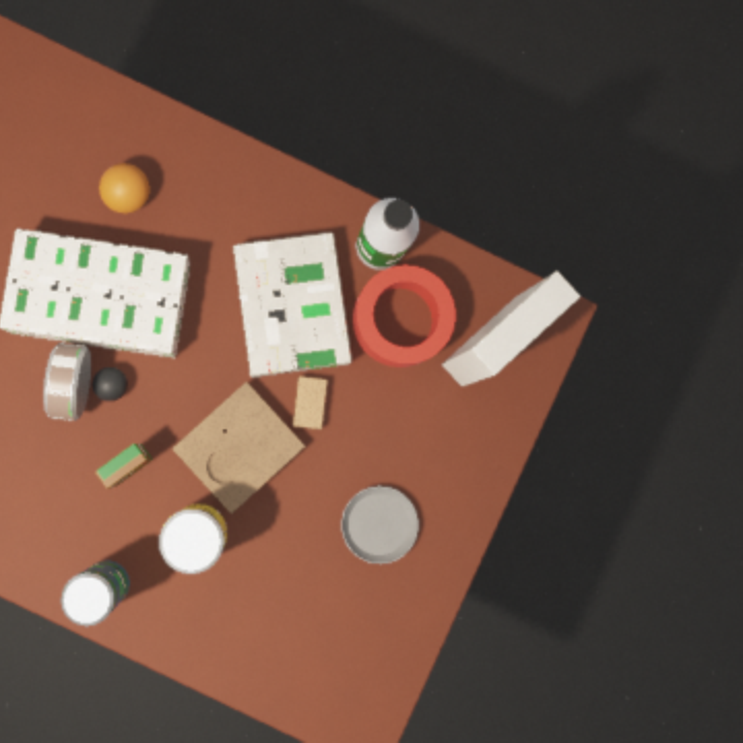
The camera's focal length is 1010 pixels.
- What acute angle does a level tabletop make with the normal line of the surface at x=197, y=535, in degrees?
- 90 degrees.
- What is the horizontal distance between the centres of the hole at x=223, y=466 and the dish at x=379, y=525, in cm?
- 19.1 cm.
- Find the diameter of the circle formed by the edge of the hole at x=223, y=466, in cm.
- 3.9 cm.
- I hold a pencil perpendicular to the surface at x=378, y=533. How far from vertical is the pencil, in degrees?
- 0 degrees.
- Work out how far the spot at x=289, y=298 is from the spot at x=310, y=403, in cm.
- 12.3 cm.
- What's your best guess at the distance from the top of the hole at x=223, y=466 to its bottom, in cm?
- 0.7 cm.
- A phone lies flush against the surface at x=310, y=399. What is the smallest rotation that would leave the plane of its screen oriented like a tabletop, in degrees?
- 0 degrees.
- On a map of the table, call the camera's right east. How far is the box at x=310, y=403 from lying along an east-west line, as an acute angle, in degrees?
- 84 degrees.
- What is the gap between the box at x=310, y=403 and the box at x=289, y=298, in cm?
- 0.8 cm.
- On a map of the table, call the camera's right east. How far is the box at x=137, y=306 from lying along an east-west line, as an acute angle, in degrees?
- 8 degrees.
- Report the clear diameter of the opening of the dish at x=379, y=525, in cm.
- 8.6 cm.
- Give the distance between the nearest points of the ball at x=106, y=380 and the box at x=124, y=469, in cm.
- 5.6 cm.
